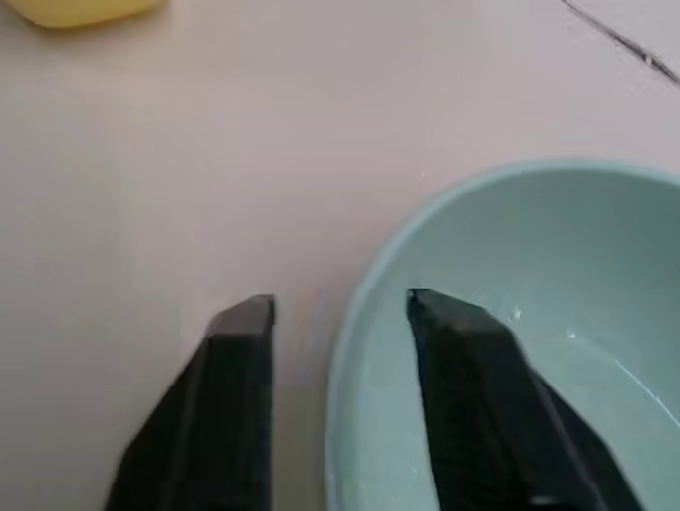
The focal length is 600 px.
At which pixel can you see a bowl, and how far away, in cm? 596,357, 14.6 cm
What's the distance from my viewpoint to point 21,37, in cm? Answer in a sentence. Its depth is about 16.7 cm.
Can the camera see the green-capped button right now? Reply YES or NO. NO
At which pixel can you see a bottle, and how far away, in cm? No bottle in view, so I can't say.
